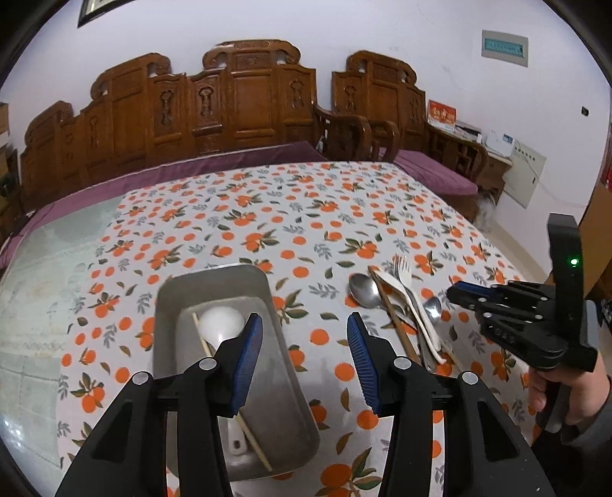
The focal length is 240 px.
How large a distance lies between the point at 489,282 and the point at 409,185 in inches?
14.59

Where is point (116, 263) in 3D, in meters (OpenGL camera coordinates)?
(-0.328, -0.006, -0.311)

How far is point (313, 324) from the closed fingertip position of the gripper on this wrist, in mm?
139

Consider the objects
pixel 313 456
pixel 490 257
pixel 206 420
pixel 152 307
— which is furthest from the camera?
pixel 490 257

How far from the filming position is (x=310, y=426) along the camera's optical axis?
0.17m

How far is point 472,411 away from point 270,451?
0.18m

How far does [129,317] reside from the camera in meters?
0.24

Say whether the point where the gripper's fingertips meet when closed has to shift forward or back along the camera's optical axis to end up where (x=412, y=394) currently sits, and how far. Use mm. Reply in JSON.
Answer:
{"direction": "back", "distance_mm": 72}

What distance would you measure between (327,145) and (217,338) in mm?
1019

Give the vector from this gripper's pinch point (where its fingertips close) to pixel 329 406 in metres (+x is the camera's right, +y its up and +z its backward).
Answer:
(0.023, -0.106, -0.062)

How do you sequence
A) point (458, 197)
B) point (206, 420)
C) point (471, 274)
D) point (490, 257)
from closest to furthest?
point (206, 420) → point (471, 274) → point (490, 257) → point (458, 197)

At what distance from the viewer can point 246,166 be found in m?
0.93

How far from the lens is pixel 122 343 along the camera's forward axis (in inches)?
8.38

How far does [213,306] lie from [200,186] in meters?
0.38

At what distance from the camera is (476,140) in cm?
123.6

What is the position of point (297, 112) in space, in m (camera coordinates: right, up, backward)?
(-0.047, 0.802, -1.093)

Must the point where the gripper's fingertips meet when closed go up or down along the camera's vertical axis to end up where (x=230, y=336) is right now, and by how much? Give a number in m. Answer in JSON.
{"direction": "down", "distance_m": 0.043}

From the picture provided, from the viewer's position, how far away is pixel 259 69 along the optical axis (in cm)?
92.1

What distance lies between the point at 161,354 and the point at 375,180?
0.60 metres

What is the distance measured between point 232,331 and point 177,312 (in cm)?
8.2

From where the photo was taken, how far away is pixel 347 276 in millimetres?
323

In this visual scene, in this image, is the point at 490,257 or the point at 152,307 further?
the point at 490,257

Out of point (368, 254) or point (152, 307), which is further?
point (368, 254)

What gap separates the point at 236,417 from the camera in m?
0.17

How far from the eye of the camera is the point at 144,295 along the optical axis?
0.888ft

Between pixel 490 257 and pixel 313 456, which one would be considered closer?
pixel 313 456

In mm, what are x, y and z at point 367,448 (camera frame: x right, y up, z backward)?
(56, -173, -159)
